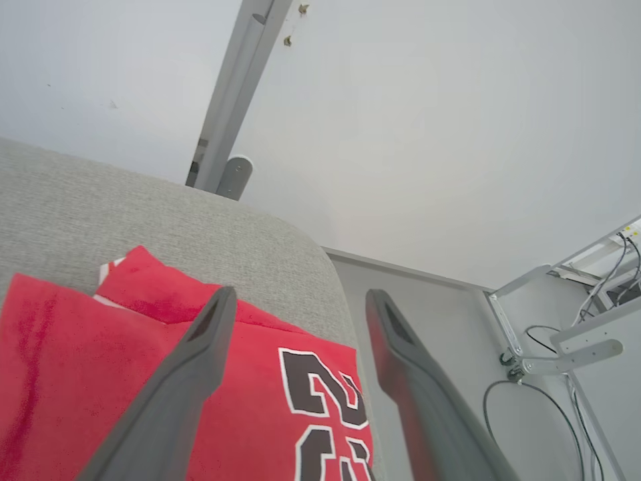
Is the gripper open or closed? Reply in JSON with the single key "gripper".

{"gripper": "open"}

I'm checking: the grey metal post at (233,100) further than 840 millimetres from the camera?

no

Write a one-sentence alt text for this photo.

A gripper's two dark fingers hover over a red fabric item with dark, white-edged numbers, lying on a grey surface.

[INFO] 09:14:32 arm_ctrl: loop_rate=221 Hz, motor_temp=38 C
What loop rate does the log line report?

221 Hz

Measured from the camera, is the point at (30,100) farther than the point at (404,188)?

no

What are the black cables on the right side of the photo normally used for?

They are normally used to carry electrical power or data between devices.

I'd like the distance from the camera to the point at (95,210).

about 231 millimetres

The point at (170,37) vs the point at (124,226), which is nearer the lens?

the point at (124,226)

